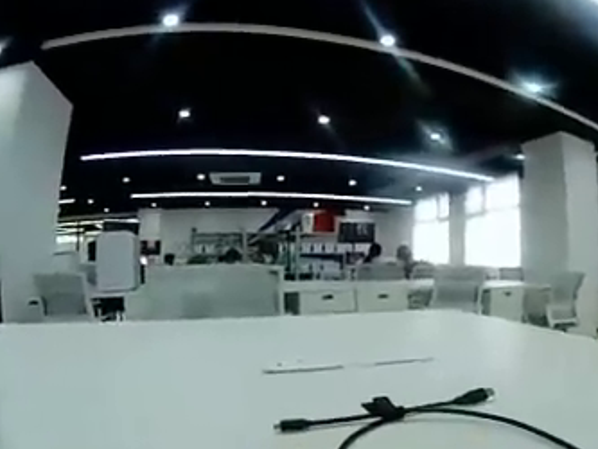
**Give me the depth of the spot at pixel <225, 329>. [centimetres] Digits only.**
94.6

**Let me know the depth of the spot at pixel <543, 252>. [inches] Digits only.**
155.6

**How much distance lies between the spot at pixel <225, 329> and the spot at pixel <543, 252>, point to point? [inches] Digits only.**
171.4

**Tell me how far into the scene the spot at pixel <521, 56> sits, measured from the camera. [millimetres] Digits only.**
2826

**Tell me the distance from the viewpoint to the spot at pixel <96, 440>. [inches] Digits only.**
11.5

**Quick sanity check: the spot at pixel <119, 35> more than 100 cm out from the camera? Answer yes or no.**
Yes.

